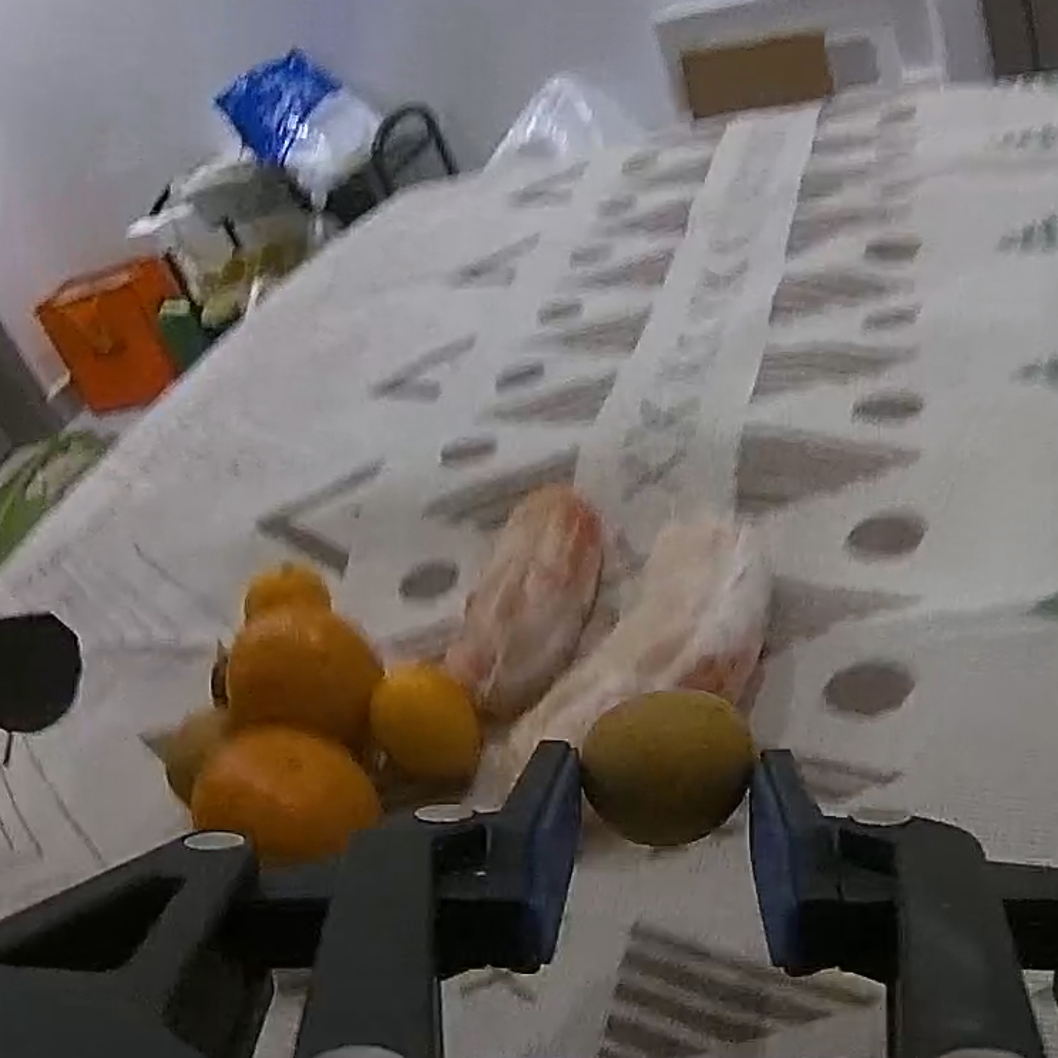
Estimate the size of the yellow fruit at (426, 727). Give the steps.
Physical size ≈ 2.6 cm
Edges: (426, 665), (426, 781)
Size in pixels = 781 - 665 = 116 px
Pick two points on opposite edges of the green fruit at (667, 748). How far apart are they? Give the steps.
Physical size ≈ 2.0 cm
Edges: (667, 691), (667, 846)
Size in pixels = 846 - 691 = 155 px
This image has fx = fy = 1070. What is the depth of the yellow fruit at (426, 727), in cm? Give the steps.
Distance = focal length * physical size / size in pixels = 1070 * 2.6 / 116 = 24.0 cm
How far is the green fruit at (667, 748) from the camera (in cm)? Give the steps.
Distance = focal length * physical size / size in pixels = 1070 * 2.0 / 155 = 13.8 cm
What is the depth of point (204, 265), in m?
2.00
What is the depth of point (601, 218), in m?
0.45
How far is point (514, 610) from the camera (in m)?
0.24
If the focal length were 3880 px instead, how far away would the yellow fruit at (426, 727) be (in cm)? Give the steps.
Distance = focal length * physical size / size in pixels = 3880 * 2.6 / 116 = 87.0 cm
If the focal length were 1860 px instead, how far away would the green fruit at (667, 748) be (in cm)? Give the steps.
Distance = focal length * physical size / size in pixels = 1860 * 2.0 / 155 = 24.0 cm
